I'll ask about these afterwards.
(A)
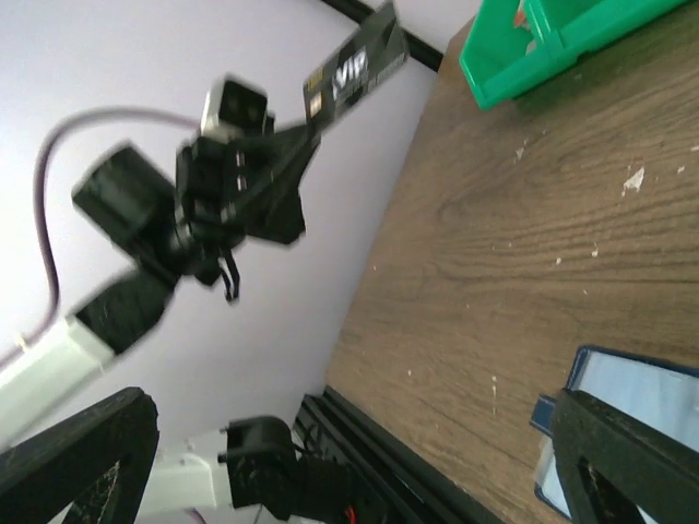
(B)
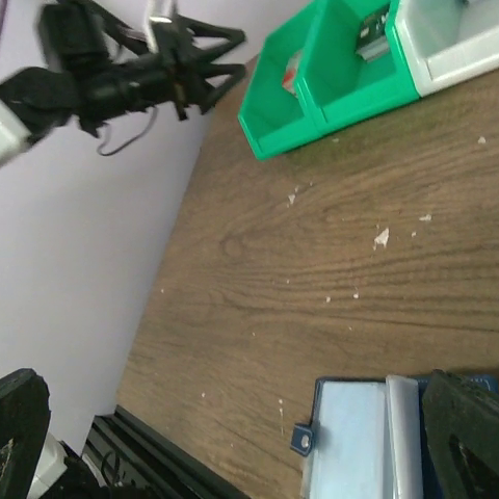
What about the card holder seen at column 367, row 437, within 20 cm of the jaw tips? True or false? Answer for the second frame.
False.
